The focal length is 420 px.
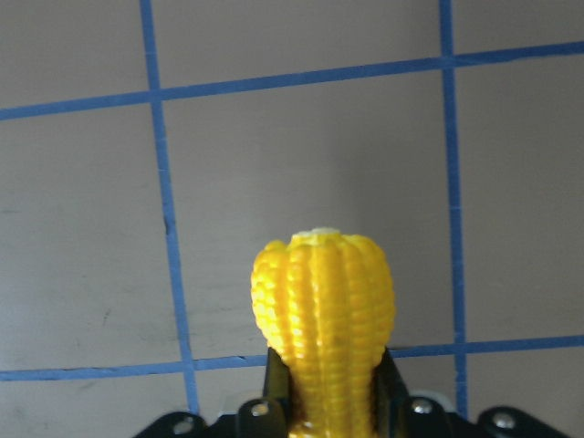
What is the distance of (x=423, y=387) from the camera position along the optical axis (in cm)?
36.5

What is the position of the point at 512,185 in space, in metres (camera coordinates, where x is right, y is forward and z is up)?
(0.174, 0.339, 0.026)

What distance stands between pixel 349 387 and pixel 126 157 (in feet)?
0.955

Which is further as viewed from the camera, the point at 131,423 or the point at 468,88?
the point at 131,423

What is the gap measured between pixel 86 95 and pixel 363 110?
9.12 inches

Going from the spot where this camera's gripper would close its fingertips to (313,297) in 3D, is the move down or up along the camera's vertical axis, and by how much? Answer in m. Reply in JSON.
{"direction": "up", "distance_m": 0.032}

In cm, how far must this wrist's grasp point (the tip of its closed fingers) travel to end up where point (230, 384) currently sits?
24.5

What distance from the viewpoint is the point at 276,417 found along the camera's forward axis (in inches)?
4.30

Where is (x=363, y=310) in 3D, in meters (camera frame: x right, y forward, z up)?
(0.023, 0.141, -0.031)

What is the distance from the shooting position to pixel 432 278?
0.353 meters

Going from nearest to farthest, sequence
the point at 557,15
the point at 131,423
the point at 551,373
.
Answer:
the point at 557,15 → the point at 551,373 → the point at 131,423

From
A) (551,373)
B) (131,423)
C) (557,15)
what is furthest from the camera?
(131,423)

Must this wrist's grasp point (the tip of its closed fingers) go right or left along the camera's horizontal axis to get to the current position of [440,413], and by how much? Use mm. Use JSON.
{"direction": "right", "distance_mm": 26}

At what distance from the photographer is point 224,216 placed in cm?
35.9

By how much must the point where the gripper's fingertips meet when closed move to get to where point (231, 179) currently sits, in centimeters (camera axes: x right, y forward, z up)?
(-6.6, 19.4, 9.1)

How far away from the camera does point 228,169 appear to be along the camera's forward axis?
13.91 inches

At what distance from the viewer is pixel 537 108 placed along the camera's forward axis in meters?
0.331

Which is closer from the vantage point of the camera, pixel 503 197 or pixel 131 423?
pixel 503 197

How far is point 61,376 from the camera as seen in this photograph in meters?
0.387

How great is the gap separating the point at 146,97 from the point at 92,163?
74mm

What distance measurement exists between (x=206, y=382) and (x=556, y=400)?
0.993ft

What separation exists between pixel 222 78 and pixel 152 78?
2.28 inches

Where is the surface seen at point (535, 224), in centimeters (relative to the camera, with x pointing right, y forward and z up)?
(19.4, 34.2, -0.5)

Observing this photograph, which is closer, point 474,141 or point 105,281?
point 474,141

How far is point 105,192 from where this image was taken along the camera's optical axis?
363 millimetres

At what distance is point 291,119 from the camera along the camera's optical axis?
345mm

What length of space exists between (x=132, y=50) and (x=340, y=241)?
0.286 meters
